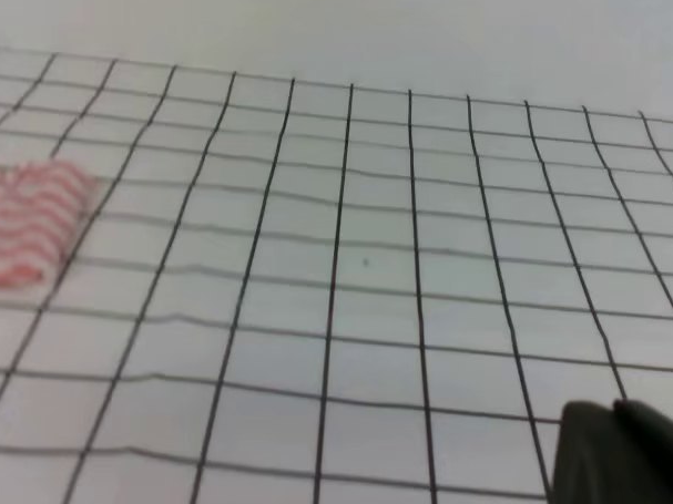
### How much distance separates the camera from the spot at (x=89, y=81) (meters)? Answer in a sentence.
The camera is separated from the spot at (x=89, y=81) by 0.514 m.

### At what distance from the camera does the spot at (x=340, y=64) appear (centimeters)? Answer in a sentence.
The z-distance from the camera to the spot at (x=340, y=64) is 56.2 cm.

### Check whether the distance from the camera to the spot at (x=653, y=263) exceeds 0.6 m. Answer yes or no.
No

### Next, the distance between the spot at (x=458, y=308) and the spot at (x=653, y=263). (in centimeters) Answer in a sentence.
From the spot at (x=458, y=308) to the spot at (x=653, y=263) it is 14.2 cm.

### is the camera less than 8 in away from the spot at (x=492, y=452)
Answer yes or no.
No

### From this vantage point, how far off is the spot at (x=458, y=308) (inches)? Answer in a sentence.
The spot at (x=458, y=308) sits 14.1 in from the camera.

